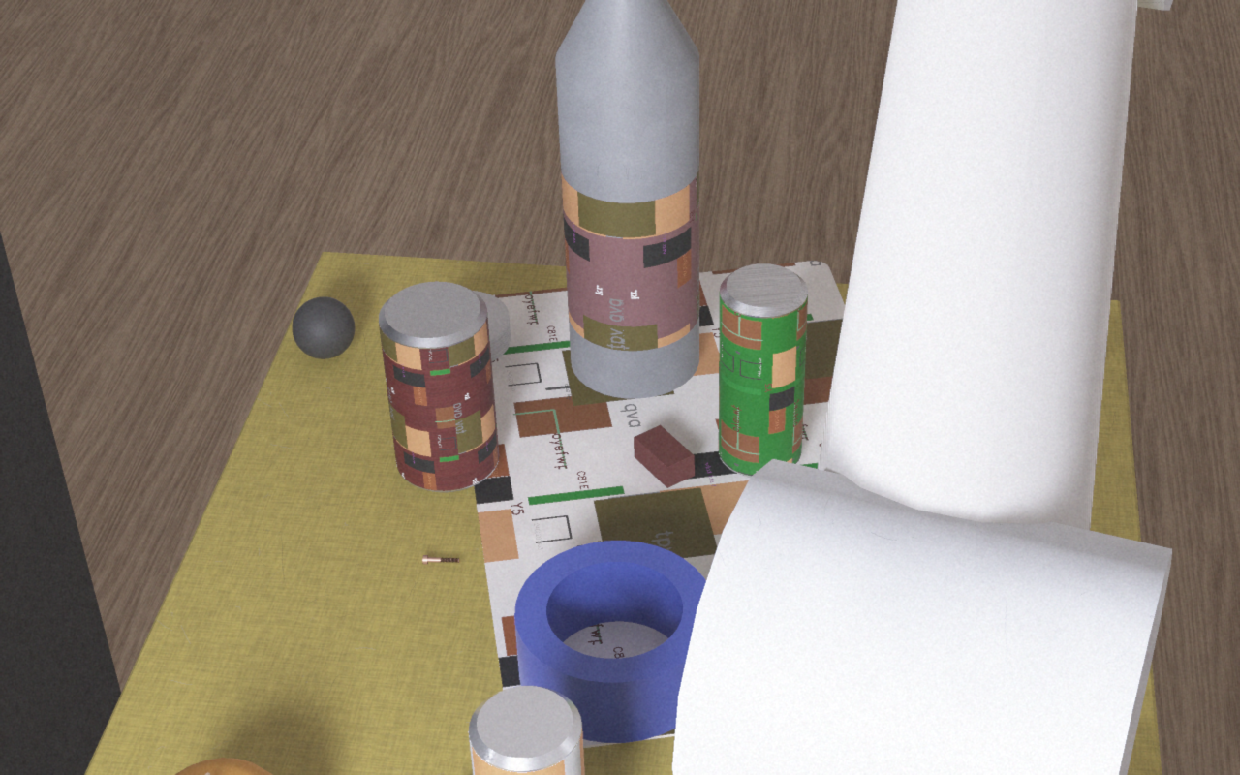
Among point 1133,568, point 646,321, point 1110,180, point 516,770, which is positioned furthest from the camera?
point 646,321

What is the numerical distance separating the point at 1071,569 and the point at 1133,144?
2.955 meters

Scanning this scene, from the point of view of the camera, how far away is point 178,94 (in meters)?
3.563

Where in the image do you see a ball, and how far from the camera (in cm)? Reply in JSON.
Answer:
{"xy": [323, 327], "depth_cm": 134.7}

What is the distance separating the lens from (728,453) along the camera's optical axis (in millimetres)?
1259

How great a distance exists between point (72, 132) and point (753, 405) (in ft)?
8.250

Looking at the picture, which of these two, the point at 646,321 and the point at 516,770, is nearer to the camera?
the point at 516,770

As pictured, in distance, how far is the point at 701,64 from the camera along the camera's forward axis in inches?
141.72

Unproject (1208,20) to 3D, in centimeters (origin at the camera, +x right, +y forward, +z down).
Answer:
(108.4, 367.9, -67.5)

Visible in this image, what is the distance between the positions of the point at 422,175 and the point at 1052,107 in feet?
9.056

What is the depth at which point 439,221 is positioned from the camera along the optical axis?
3.221 m

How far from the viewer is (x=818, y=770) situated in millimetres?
524

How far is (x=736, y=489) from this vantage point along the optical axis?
1256mm

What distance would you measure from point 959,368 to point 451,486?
0.715 meters

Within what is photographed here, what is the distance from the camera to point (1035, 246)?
0.594 metres

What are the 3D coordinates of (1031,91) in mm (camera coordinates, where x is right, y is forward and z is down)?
(128, 622, -92)

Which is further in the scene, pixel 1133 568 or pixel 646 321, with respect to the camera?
pixel 646 321

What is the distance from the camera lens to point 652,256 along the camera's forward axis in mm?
1261
